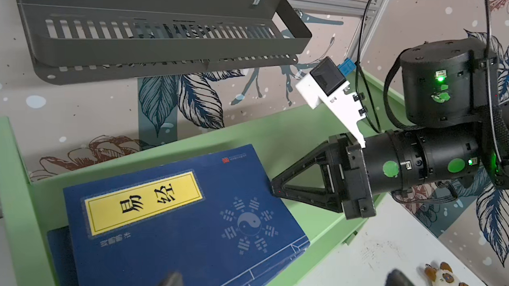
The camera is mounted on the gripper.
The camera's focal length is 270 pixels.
Considering only the vertical axis of the image, is the yellow label down or up from the black slotted basket at <145, 26>? down
Which sideways direction should the gripper take to stay clear of the black slotted basket at <145, 26>? right
With respect to the camera, is the yellow label moved farther or closer when it's brought to the black slotted basket at <145, 26>? farther
Tell me: right or left, which direction moves the gripper away from the yellow label? right
